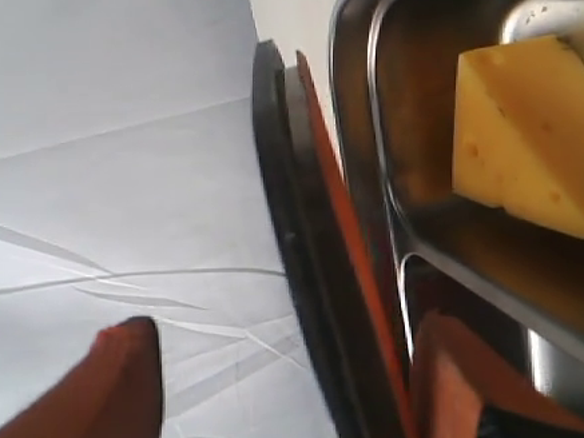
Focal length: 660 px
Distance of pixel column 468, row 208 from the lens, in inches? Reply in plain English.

Pixel column 468, row 208 appears at a camera distance of 8.5 in.

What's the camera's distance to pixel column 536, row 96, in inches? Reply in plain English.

Pixel column 536, row 96 has a depth from the camera of 7.3 in.

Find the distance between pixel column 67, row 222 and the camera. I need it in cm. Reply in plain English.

Pixel column 67, row 222 has a depth from the camera of 66.0 cm.

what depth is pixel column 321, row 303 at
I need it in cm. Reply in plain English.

The z-distance from the camera to pixel column 321, row 303 is 9.5 cm.

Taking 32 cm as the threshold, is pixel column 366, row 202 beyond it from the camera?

No.

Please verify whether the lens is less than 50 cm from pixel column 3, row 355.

No.

